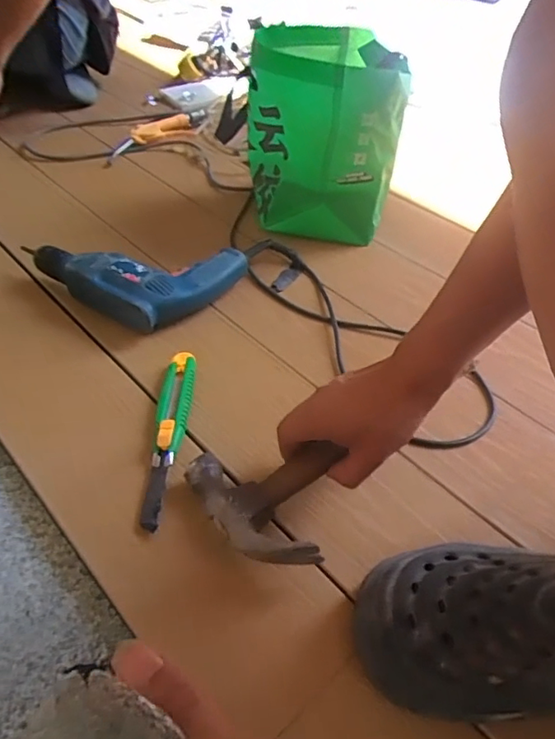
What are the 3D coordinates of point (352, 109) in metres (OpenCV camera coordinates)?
(0.096, -0.332, 0.705)

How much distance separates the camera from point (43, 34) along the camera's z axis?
1004 millimetres

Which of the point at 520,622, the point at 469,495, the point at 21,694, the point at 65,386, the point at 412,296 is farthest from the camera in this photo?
the point at 412,296

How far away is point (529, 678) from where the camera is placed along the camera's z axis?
1.191 feet

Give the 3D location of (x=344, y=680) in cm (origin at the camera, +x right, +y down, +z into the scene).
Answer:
(5.1, 23.7, 42.0)

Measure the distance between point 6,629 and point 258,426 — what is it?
29.0 cm

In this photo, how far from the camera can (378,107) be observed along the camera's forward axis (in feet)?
2.304

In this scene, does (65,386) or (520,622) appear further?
(65,386)

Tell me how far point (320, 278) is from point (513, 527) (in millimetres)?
417

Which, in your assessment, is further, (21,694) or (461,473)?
(461,473)

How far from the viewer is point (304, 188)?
793 mm

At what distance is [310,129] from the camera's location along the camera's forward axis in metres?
0.744

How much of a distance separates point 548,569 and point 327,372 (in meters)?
0.323

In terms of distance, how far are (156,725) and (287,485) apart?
1.205ft

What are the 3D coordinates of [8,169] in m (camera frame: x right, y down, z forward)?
(-0.456, -0.339, 0.937)

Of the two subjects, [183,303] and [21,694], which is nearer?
[21,694]

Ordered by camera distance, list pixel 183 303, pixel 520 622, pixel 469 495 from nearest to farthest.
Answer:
pixel 520 622 < pixel 469 495 < pixel 183 303

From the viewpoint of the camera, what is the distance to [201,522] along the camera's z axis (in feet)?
1.588

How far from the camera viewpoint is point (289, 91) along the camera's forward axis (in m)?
0.721

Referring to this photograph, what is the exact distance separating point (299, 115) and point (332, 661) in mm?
646

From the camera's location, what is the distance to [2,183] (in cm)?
89.5

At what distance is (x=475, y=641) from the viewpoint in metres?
0.376

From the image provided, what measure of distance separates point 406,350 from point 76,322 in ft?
1.438
